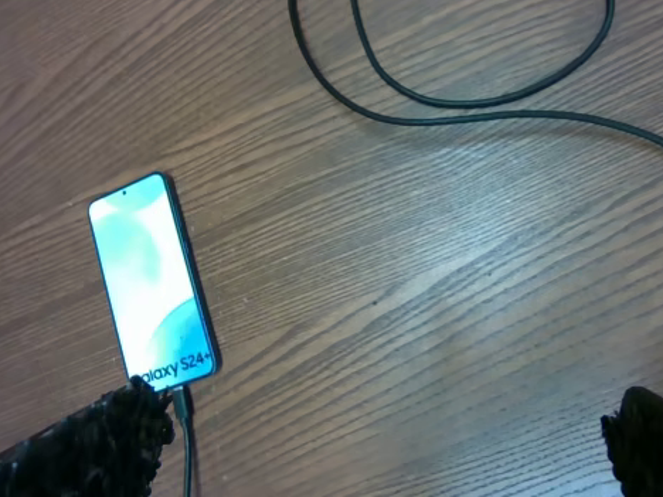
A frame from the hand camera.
Prompt: Does the phone at (160, 313) appear on the left or right relative to the tool tip?
Response: Left.

Prompt: how far ahead of the gripper tips is the phone at (160, 313) along its axis
Response: 0.211 metres.

